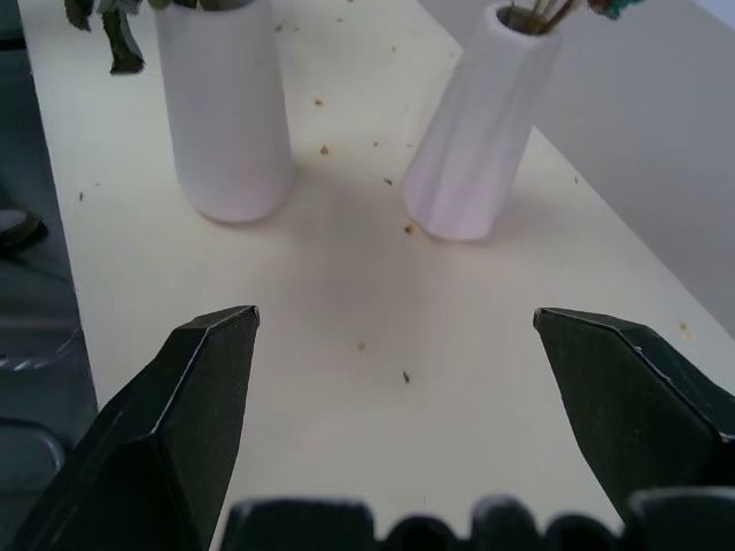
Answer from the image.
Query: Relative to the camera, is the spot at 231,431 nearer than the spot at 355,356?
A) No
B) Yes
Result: B)
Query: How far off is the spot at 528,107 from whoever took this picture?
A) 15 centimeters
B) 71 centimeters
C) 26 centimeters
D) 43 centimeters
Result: C)
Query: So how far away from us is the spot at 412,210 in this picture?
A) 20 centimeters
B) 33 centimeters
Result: B)
